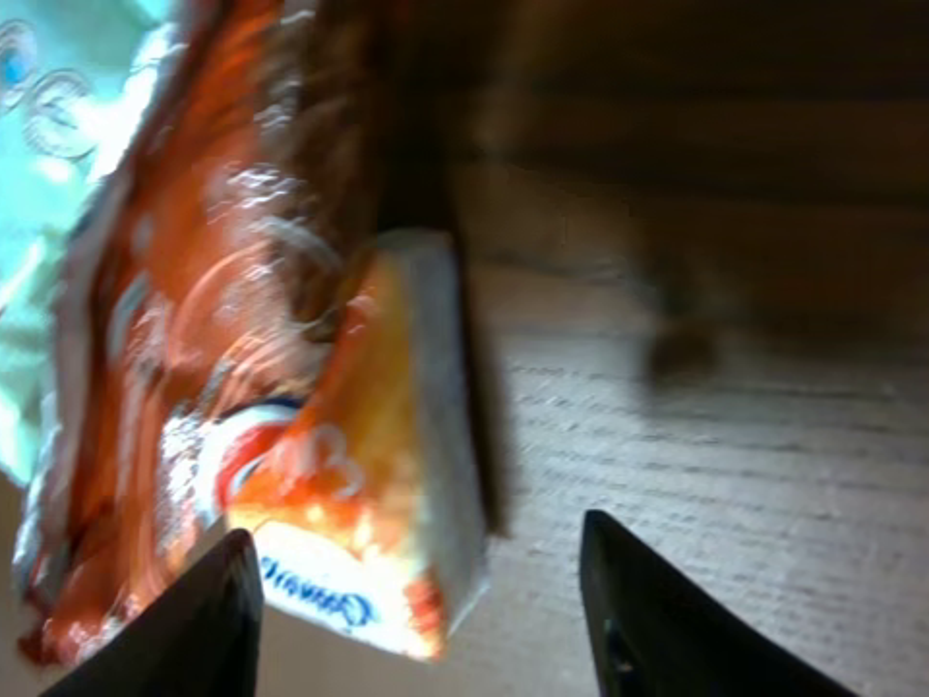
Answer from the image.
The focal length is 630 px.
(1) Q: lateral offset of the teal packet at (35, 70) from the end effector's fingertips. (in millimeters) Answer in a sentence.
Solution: Centering the tool tip on the teal packet at (35, 70) calls for a sideways translation of 62 mm left.
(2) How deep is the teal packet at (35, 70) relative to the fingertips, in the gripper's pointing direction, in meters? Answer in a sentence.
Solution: The approach depth from the fingertips to the teal packet at (35, 70) is about 0.042 m.
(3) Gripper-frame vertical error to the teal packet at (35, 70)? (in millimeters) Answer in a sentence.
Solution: The up/down offset of the teal packet at (35, 70) from the tool axis, in gripper coordinates, is 70 mm up.
